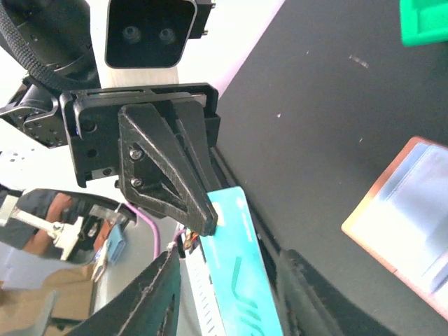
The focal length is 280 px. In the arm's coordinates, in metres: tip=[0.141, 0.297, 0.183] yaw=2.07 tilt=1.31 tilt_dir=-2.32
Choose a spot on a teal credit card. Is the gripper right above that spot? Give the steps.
Teal credit card: at (239, 276)
Spot straight below the gripper: (270, 277)
Error right in the picture ≈ -0.023 m
Error up in the picture ≈ 0.007 m
Picture right, in the arm's axes = (cos(yaw), sin(yaw)) = (cos(2.07), sin(2.07)) = (-0.479, 0.878)
Picture up, in the arm's axes = (-sin(yaw), cos(yaw)) = (-0.878, -0.479)
Move = error right · picture right + error up · picture up = -0.023 · (-0.479, 0.878) + 0.007 · (-0.878, -0.479) = (0.005, -0.024) m
Goal = tip + move = (0.141, 0.297) + (0.005, -0.024) = (0.146, 0.273) m
Length of the move = √(0.005² + (-0.024)²) = 0.025 m
Lined up (within 0.02 m)? 0.025 ≥ 0.02, so no
